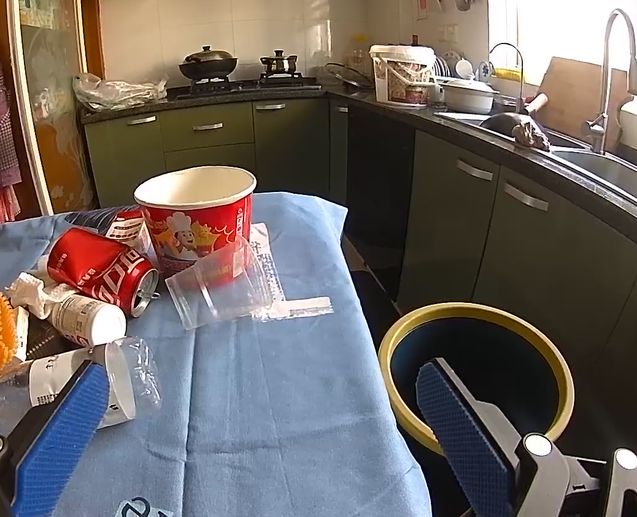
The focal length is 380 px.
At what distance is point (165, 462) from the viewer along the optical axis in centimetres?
22.0

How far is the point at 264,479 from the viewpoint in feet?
0.714

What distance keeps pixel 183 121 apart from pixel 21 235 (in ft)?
4.586

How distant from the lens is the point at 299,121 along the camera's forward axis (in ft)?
6.147

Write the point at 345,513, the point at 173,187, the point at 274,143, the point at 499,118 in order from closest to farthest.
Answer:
1. the point at 345,513
2. the point at 173,187
3. the point at 499,118
4. the point at 274,143

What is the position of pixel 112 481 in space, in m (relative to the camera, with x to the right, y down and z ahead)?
(-0.134, 0.155, 0.198)

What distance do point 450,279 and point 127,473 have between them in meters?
0.975

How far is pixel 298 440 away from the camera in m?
0.248

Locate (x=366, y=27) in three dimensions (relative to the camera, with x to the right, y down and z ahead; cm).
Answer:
(37.8, -152.2, 218.3)

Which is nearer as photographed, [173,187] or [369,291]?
[173,187]

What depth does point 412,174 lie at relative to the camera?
3.845 ft

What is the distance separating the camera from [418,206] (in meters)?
1.179

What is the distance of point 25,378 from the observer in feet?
0.687

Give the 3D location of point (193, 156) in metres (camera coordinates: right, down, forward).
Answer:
(-0.630, -0.527, 1.817)

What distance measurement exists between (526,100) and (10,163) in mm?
1912

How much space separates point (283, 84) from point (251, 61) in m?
0.409

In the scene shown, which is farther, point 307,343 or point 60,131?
point 60,131

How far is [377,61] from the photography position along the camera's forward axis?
1245mm

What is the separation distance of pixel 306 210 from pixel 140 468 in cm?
43.1

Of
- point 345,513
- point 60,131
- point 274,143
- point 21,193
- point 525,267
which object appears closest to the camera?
point 345,513

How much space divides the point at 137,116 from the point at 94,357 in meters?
1.775

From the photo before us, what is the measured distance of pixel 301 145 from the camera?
1.936 meters

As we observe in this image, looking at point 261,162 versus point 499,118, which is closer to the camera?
point 499,118
